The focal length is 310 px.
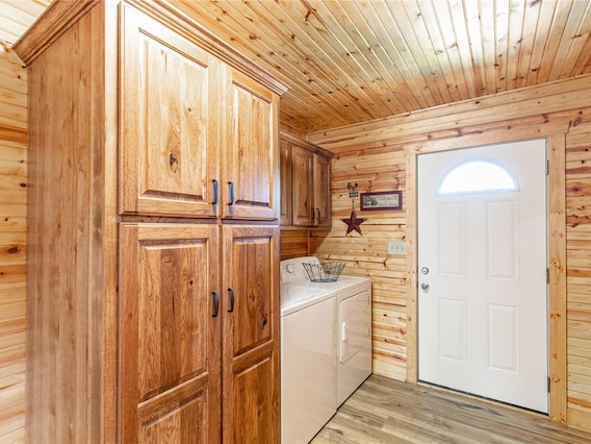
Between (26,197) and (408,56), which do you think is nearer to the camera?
(26,197)

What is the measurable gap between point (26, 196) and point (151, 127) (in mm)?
715

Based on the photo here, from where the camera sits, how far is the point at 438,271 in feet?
8.96

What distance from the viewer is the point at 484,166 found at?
2.55 m

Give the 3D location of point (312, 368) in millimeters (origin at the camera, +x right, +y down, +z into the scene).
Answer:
(117, 984, 2098)

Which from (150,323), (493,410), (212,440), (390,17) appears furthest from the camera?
(493,410)

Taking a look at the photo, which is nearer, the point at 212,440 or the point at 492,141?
the point at 212,440

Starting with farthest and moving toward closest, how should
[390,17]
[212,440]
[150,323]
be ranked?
[390,17], [212,440], [150,323]

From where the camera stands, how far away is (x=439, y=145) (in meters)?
2.71

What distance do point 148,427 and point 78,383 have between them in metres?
0.29

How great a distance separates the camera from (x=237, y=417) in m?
1.46

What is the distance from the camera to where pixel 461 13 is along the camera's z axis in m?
1.57

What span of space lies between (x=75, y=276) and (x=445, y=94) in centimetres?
272

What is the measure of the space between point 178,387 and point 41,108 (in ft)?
4.07

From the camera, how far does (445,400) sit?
99.7 inches

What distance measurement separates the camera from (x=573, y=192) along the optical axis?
7.16 feet

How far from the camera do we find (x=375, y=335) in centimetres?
302

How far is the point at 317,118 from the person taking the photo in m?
3.04

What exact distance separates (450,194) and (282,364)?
6.46 ft

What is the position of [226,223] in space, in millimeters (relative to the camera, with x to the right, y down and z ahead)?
(-311, 7, 1415)

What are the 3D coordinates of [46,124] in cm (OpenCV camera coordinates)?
(-98, -38, 125)

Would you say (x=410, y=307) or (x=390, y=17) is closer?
(x=390, y=17)

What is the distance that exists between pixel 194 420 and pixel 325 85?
2217 mm
